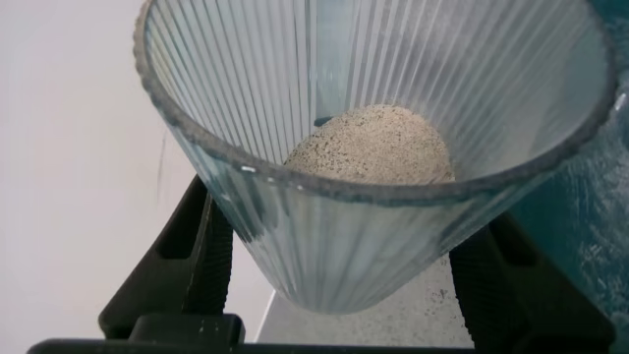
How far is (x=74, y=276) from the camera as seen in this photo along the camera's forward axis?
0.408 metres

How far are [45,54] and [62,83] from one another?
2.5 cm

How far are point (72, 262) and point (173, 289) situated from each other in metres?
0.428

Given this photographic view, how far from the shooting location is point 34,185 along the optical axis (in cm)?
32.6

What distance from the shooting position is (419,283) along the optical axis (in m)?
0.320

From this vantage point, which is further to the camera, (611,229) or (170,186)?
(170,186)

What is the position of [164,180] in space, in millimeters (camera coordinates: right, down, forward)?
(-171, 5, 377)

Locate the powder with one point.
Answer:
(371,146)

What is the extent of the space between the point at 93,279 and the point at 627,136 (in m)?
0.557

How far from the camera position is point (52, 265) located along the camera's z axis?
1.267ft

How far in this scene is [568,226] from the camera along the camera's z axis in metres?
0.191

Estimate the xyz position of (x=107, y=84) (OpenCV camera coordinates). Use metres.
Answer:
(-0.189, -0.086, 0.297)

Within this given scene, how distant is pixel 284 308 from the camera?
58.0cm

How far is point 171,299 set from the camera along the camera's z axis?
0.069 metres

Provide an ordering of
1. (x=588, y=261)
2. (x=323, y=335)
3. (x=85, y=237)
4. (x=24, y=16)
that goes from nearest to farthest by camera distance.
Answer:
(x=588, y=261) → (x=24, y=16) → (x=85, y=237) → (x=323, y=335)

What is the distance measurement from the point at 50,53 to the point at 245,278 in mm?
412

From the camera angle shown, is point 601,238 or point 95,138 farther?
point 95,138

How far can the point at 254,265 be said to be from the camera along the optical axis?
0.536 m
